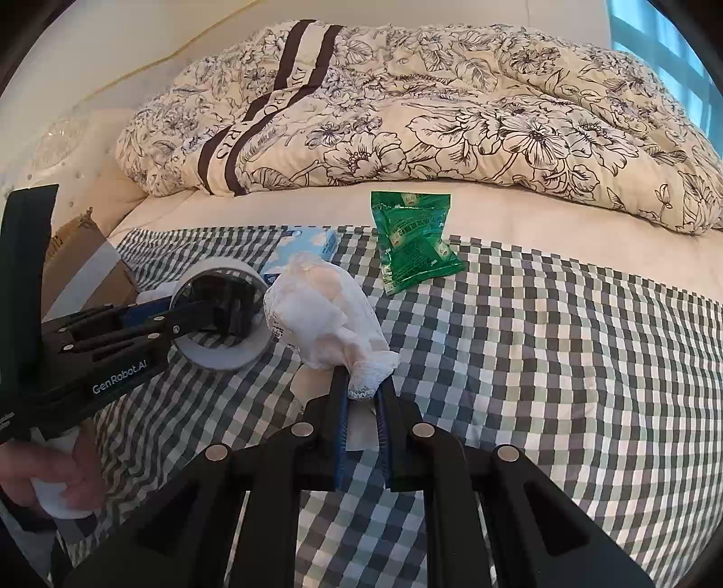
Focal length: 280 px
- Give me the depth of point (472, 463).
- about 6.6 cm
- Give me the depth of point (155, 144).
- about 51.2 cm
- Give me the depth of point (252, 303).
- about 20.7 cm
